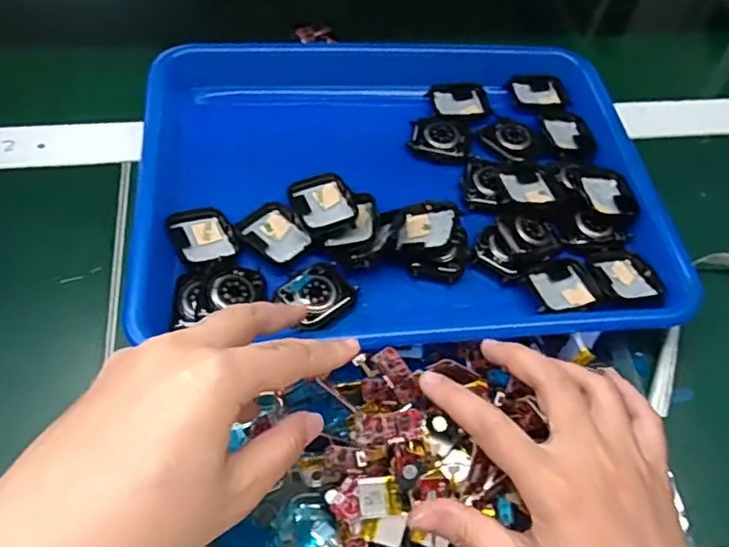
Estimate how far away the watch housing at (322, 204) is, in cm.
38.6
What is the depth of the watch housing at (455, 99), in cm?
45.3
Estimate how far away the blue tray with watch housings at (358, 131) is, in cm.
40.6
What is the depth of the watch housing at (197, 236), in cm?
37.1
